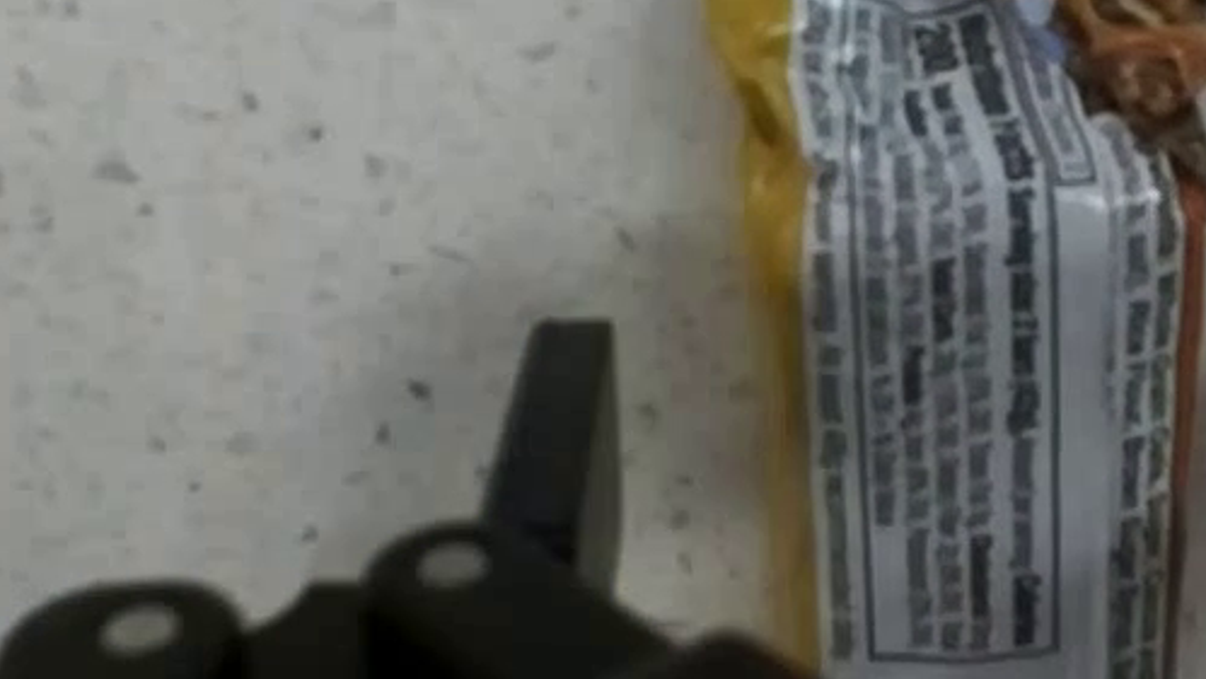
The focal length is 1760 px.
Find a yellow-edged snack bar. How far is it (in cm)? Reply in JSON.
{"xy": [999, 346], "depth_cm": 16.4}
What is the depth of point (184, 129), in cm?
17.4
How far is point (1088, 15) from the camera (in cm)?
16.9
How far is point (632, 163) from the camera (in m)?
0.18
